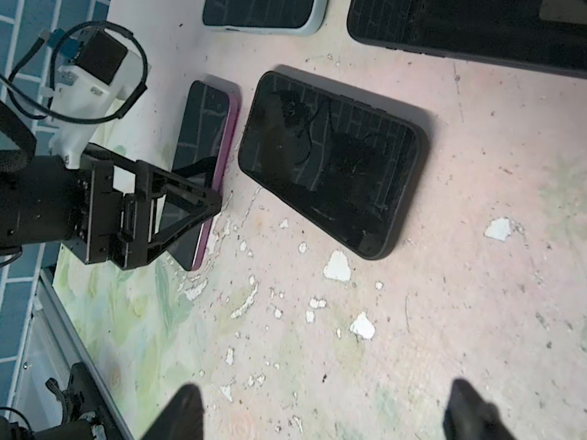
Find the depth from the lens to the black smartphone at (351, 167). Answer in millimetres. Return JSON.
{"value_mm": 249}
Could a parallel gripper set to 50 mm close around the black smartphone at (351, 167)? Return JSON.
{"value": false}
